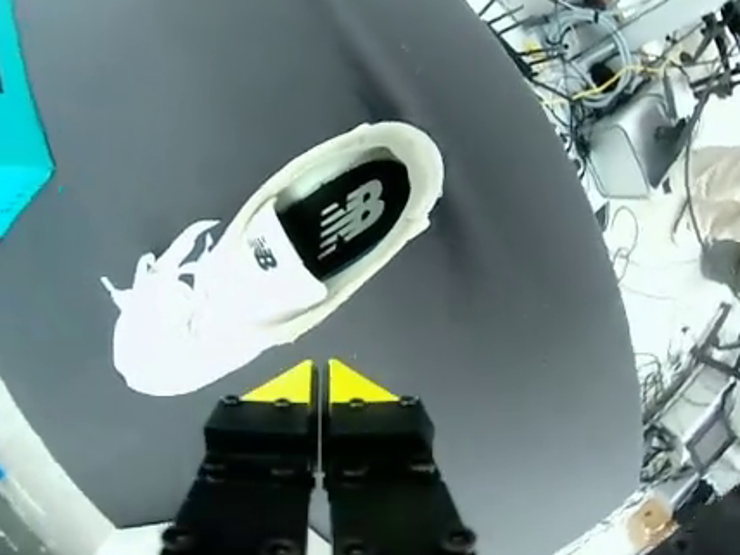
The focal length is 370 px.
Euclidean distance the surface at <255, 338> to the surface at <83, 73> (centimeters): 31.4
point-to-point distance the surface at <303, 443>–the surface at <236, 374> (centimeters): 24.8
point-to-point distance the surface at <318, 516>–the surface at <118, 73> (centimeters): 49.1
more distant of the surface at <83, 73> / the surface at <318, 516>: surface at <318, 516>
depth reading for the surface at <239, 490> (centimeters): 6.4
